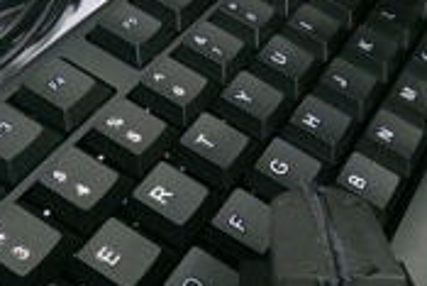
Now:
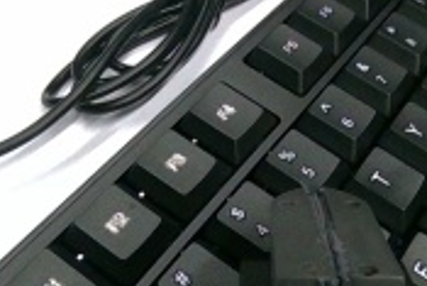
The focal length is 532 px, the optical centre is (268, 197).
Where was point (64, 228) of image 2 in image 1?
out of view
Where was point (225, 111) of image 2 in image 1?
[57, 82]
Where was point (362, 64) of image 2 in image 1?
[199, 38]
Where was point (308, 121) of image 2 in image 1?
[142, 91]
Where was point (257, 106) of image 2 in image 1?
[90, 77]
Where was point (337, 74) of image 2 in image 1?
[177, 48]
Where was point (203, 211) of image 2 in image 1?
[30, 176]
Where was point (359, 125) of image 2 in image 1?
[190, 94]
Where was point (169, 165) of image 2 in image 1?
out of view
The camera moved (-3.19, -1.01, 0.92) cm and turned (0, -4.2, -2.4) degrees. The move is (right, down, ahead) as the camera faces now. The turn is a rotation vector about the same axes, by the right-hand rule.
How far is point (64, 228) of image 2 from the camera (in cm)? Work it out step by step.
Same point in image 1: out of view, so can't triangulate
Estimated depth ≈ 11.0 cm
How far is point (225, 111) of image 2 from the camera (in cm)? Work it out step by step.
Same point in image 1: (57, 82)
Lens distortion: small
With the camera's turn undone = (57, 82) rotated by (0, 4.2, 2.4) degrees = (106, 77)
Parallax in x = 106 − 225 = -119 px
Pixels from centre = 106 − 268 = -162 px
Depth = (focal length × move right − pixels from centre × move ahead) ÷ parallax = (532 × (-3.19) − (-162) × 0.92) ÷ (-119) = (-1697.08 − (-149.04)) ÷ (-119) = -1548.04 ÷ (-119) = 13.0 cm
